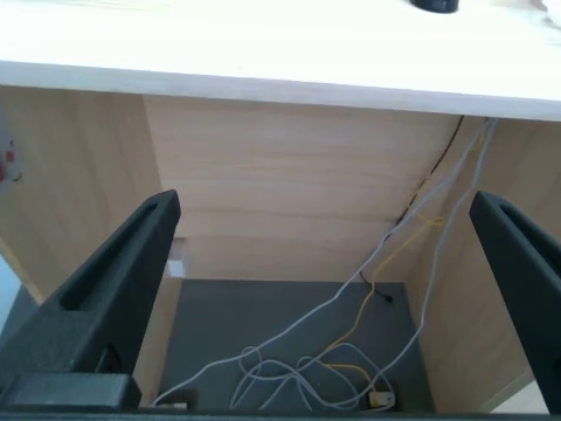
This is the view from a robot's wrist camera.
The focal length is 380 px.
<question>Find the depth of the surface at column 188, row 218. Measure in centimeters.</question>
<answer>About 105 cm from the camera.</answer>
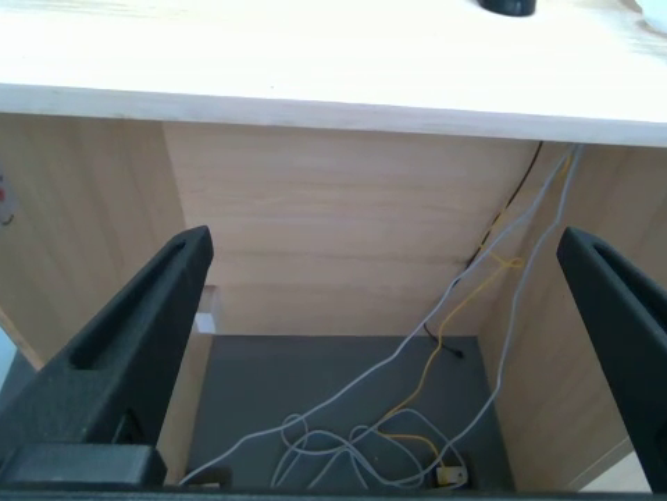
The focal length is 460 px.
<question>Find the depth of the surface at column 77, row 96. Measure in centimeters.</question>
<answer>About 24 cm from the camera.</answer>
